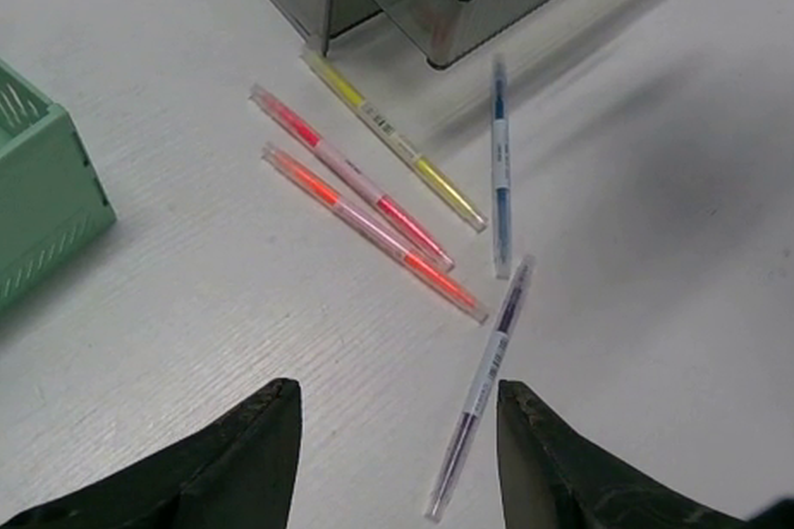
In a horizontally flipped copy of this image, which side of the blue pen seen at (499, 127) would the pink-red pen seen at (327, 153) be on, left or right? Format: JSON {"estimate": "right"}
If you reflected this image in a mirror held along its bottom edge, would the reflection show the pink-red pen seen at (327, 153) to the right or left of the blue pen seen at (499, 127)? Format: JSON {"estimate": "left"}
